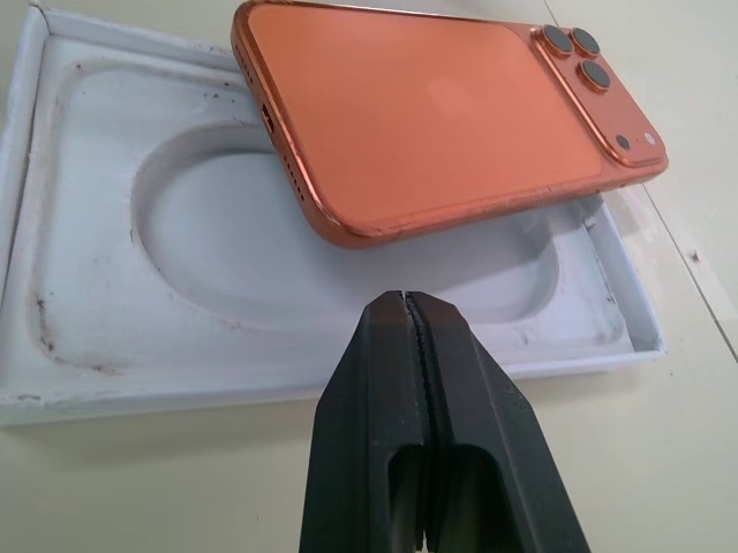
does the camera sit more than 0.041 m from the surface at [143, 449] yes
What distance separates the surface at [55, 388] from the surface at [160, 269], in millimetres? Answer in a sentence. The actual distance between the surface at [55, 388] and the surface at [160, 269] is close to 35 mm.
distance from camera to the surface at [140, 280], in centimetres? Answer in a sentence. The range from the camera to the surface at [140, 280] is 9.7 cm.
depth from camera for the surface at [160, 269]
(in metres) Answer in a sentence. From the viewpoint of this photo, the surface at [160, 269] is 0.109 m away.
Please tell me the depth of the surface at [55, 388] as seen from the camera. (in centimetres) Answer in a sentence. From the viewpoint of this photo, the surface at [55, 388] is 8.4 cm away.
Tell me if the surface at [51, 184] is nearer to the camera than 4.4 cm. no
